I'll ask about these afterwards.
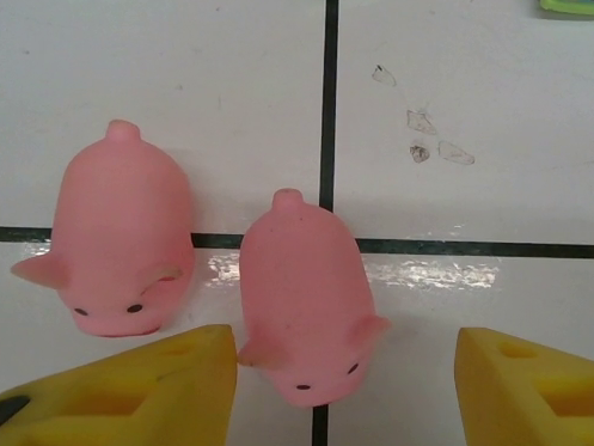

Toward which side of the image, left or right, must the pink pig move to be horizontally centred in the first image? right
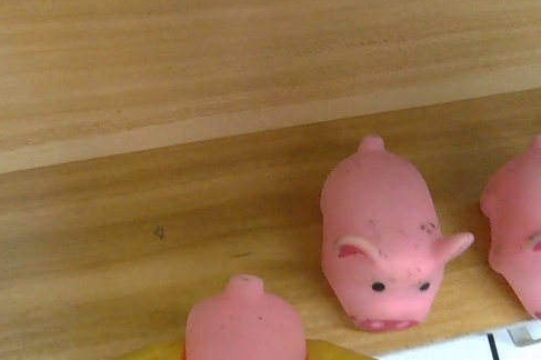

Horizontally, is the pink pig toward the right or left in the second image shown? right
